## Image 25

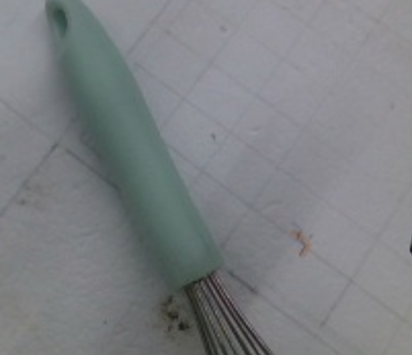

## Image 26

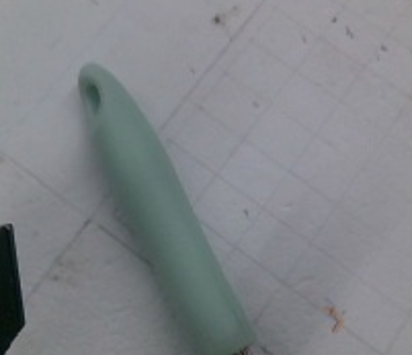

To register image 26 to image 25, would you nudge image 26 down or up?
Up.
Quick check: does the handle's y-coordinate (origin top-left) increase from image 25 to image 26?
Yes.
